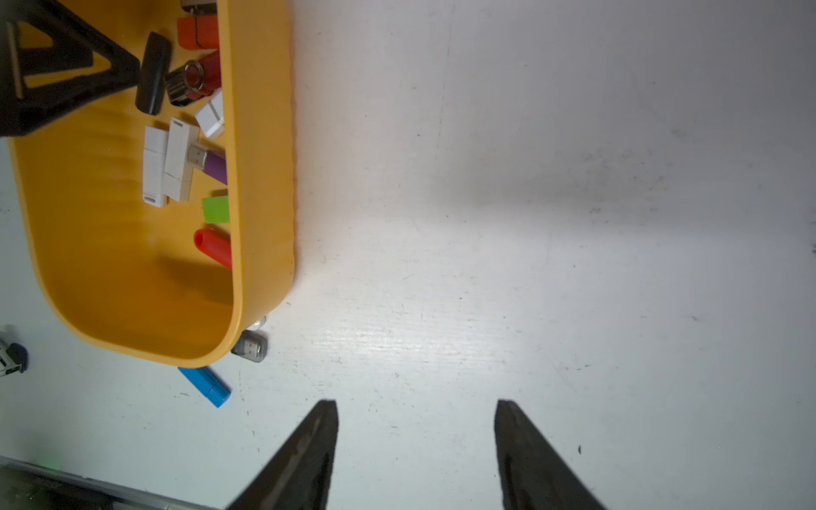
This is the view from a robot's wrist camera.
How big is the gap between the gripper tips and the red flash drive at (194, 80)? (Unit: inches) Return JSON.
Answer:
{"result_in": 9.4}
